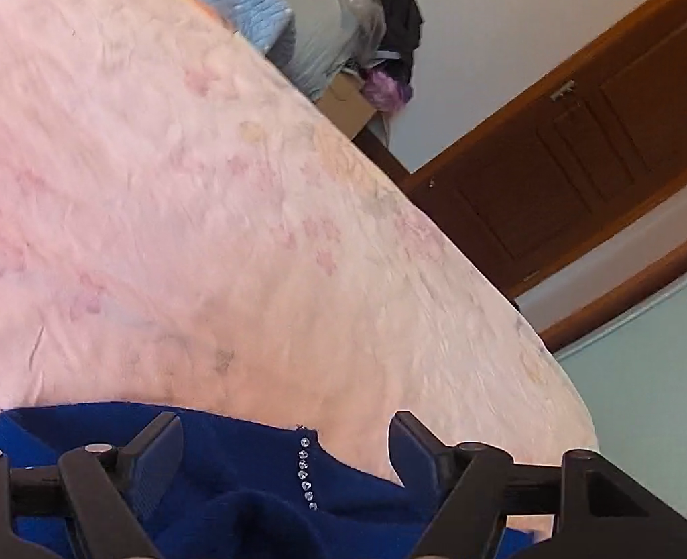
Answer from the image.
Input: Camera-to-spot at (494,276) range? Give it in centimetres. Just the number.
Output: 264.2
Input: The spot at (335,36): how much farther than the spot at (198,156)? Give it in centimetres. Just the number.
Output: 126.2
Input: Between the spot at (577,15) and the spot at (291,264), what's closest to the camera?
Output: spot at (291,264)
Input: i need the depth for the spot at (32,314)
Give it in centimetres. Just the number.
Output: 18.6
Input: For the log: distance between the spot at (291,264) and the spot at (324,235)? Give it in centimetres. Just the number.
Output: 7.0
